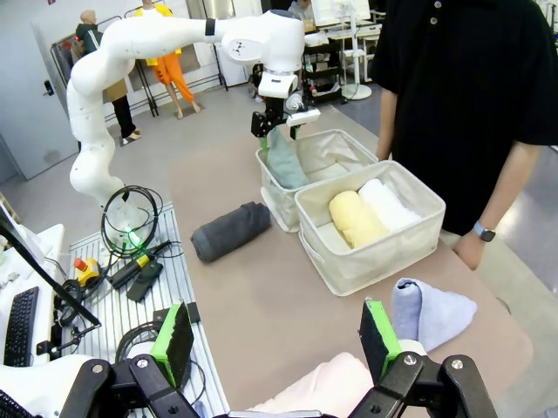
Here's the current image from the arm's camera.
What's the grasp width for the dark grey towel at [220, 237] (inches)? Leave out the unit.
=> 3.3
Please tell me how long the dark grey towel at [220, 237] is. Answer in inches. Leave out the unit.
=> 8.3
